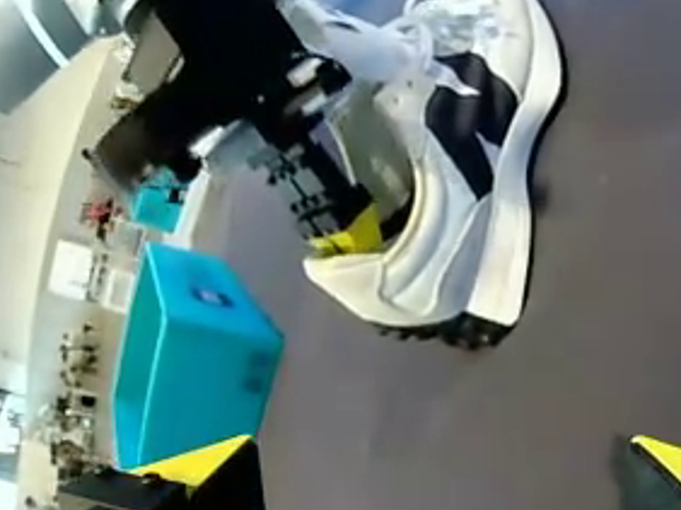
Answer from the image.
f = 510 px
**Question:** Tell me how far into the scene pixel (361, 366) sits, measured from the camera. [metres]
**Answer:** 0.426 m

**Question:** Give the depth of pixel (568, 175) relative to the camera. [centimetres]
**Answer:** 28.6 cm

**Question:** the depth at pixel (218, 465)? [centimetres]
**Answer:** 9.4 cm

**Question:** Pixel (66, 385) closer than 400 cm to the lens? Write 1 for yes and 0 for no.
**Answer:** 0

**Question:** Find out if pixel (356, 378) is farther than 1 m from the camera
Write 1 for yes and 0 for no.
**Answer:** 0

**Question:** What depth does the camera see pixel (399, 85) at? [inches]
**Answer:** 11.0 in

